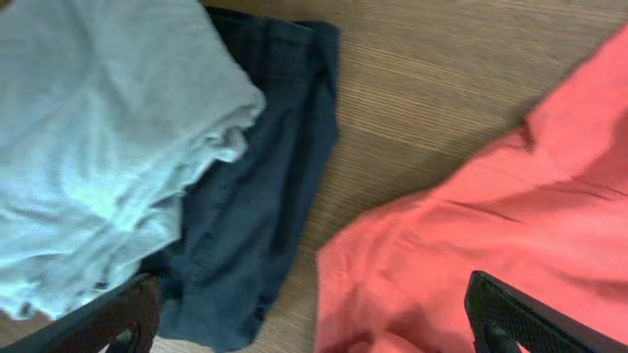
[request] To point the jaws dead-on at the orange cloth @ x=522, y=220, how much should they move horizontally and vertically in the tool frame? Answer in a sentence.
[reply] The alignment correction needed for the orange cloth @ x=522, y=220 in the end effector's frame is 14.1 cm to the right and 4.8 cm down.
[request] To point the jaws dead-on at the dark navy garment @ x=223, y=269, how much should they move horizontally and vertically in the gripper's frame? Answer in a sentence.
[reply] Aligning the claw with the dark navy garment @ x=223, y=269 in the end effector's frame takes 5.9 cm to the left and 7.2 cm down.
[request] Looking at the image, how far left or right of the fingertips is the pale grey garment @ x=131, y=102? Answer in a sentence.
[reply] Relative to the jaws, the side-to-side position of the pale grey garment @ x=131, y=102 is 10.2 cm to the left.
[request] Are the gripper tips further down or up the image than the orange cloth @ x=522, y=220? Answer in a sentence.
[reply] In the image, the gripper tips appear further down.
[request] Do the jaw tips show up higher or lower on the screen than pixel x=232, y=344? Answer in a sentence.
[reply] The jaw tips are higher in the photo.
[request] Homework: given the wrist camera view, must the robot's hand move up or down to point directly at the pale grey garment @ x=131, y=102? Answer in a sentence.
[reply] To point right at the pale grey garment @ x=131, y=102, the image-frame shift for the gripper is up.
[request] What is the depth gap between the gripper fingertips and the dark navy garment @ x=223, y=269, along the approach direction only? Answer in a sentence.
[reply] The forward distance from the fingertips along the approach axis to the dark navy garment @ x=223, y=269 is 8.8 cm.
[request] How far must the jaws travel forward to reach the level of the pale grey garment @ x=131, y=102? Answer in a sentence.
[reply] The remaining forward travel before the fingers are even with the pale grey garment @ x=131, y=102 is 10.6 cm.
